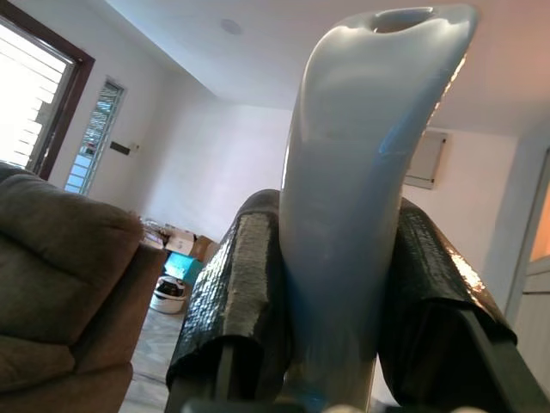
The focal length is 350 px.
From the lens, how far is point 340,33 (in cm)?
6.8

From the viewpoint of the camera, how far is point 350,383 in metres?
0.069

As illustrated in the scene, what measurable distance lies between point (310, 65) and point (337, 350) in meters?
0.055

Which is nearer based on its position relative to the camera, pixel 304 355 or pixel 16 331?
pixel 304 355

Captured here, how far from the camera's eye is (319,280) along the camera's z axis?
62mm

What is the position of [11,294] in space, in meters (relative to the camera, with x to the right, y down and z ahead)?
(-0.692, 0.245, 0.908)

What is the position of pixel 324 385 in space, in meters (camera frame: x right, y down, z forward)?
(0.010, 0.037, 0.070)

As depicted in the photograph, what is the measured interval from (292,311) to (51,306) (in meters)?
1.050

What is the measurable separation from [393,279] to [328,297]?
0.012m

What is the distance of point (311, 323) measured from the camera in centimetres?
6.6

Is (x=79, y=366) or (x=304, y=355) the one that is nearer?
(x=304, y=355)

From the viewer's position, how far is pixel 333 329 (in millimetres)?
65

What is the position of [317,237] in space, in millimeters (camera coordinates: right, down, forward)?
(7, 6, 60)

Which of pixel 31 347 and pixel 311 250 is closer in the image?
pixel 311 250

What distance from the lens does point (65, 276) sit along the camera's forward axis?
929mm

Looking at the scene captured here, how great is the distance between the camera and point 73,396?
908mm

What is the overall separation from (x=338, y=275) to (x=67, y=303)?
41.26 inches

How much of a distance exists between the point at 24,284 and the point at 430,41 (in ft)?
3.725

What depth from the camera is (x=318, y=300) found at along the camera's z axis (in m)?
0.064

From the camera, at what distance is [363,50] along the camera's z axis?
2.54 inches

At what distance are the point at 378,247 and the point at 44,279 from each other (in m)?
1.097
